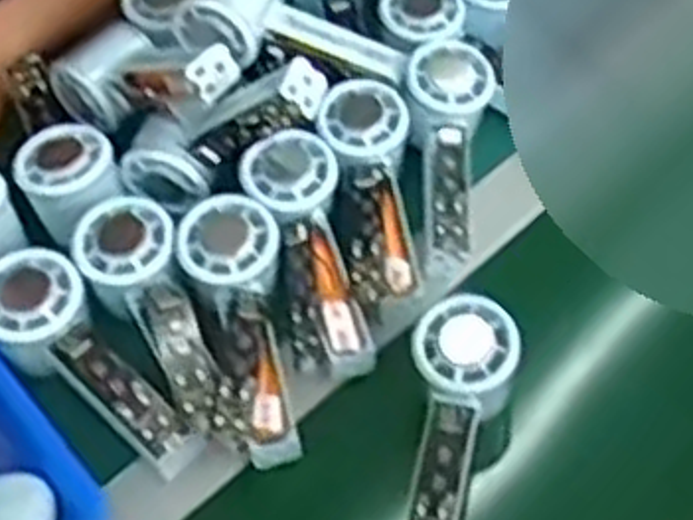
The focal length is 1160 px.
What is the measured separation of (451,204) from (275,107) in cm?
12.2

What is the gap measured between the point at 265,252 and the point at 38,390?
148 millimetres

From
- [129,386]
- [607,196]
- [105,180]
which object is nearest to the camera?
[129,386]

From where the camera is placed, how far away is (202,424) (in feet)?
2.087

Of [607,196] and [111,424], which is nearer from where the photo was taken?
[111,424]

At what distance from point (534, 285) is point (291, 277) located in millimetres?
453

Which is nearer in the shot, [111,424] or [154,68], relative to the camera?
[111,424]

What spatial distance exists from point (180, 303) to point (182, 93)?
130mm

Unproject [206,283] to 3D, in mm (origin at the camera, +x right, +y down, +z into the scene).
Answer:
(-78, 13, 667)

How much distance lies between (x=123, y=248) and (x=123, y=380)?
7.5 centimetres

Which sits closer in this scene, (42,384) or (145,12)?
(42,384)

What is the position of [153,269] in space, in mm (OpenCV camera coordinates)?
(-109, 5, 671)

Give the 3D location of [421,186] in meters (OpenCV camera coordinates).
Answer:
(0.047, -0.046, 0.721)

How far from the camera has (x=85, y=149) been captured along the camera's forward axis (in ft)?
2.338

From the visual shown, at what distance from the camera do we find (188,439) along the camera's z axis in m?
0.637

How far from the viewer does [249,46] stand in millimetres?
733

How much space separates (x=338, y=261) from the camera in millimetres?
691

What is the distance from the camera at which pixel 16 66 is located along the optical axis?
0.781 meters

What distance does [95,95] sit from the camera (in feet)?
2.473

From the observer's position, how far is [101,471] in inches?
26.00

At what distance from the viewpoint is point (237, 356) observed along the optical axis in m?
0.654

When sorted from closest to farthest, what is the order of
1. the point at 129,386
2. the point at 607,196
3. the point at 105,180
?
the point at 129,386 → the point at 105,180 → the point at 607,196

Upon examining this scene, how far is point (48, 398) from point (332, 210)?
192mm
